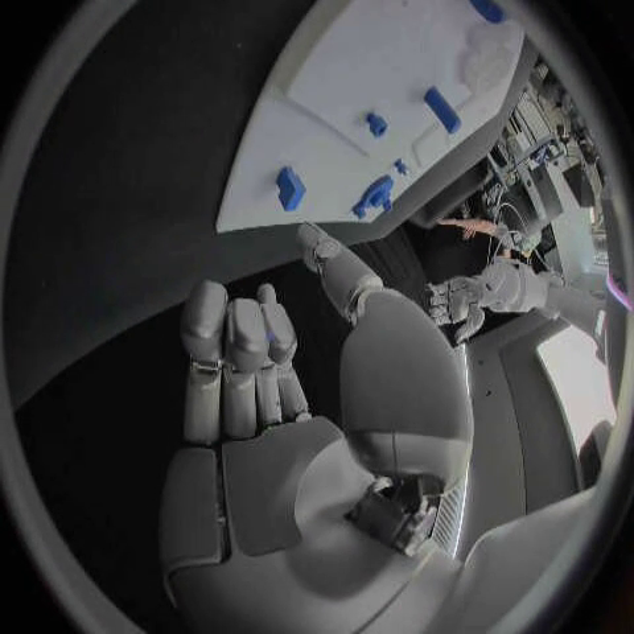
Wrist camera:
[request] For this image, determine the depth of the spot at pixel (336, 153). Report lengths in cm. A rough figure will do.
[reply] 14 cm
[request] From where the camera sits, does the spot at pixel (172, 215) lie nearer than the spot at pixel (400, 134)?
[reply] yes
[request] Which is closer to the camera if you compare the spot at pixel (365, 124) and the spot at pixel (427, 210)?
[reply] the spot at pixel (365, 124)
